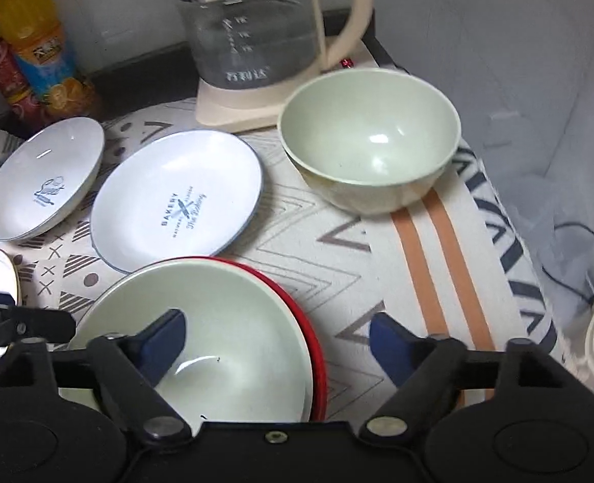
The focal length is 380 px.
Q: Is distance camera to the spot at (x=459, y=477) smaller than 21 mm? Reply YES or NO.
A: NO
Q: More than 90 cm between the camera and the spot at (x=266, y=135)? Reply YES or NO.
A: NO
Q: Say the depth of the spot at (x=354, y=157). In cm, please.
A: 37.2 cm
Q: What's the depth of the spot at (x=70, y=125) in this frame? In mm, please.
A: 439 mm
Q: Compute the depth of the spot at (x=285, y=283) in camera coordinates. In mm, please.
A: 307 mm
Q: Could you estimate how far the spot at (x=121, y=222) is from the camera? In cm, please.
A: 35.5 cm
